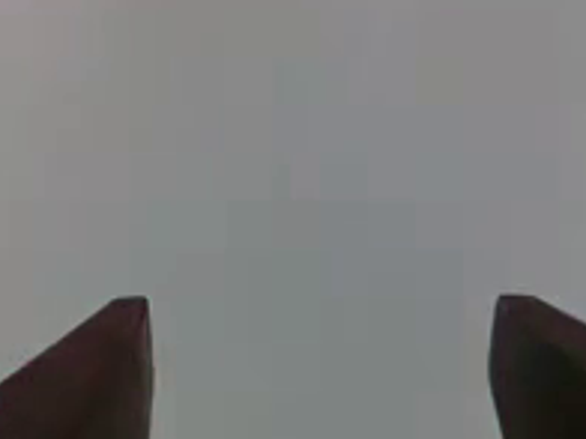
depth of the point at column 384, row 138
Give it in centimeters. Around 28.6 cm
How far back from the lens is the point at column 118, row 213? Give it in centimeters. Around 28.1 cm
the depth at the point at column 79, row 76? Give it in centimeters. Around 31.7 cm
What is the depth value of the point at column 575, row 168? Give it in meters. Around 0.272 m
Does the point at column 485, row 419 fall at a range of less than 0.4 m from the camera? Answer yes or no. Yes
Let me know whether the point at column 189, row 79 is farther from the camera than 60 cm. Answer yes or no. No
